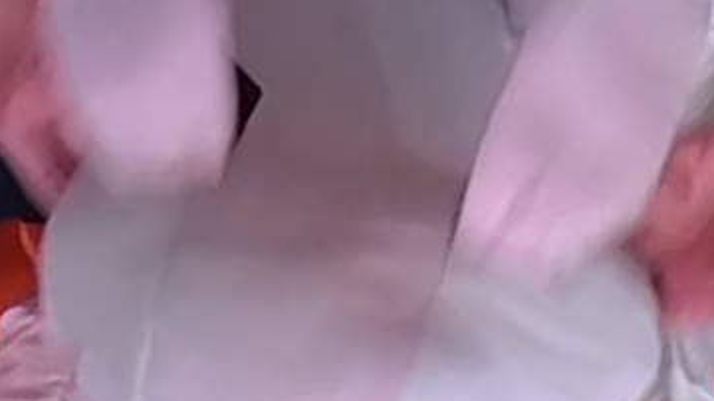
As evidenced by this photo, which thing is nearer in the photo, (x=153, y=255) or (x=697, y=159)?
(x=153, y=255)

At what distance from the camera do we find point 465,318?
41.7 cm

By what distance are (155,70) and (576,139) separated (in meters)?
0.141

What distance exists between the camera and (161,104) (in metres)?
0.427

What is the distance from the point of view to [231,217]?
0.423 meters

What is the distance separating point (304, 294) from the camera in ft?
1.329

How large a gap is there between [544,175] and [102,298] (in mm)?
154

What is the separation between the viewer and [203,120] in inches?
16.92

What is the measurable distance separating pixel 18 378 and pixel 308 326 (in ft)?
0.686

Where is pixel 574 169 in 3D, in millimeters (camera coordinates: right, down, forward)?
(70, -10, 422)

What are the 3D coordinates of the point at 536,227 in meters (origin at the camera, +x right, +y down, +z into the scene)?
(0.059, 0.009, 0.426)

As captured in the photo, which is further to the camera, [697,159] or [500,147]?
[697,159]

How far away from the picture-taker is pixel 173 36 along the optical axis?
1.399 feet

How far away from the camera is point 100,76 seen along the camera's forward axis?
0.427 m

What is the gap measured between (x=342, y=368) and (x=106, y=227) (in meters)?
0.100

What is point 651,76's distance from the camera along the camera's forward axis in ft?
1.406

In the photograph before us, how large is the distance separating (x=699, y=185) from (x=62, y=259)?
23.6 centimetres

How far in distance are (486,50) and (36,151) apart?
32.2 cm

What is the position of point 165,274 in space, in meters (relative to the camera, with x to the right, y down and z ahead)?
(-0.062, 0.024, 0.410)

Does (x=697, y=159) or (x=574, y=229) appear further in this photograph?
(x=697, y=159)

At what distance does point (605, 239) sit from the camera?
431mm
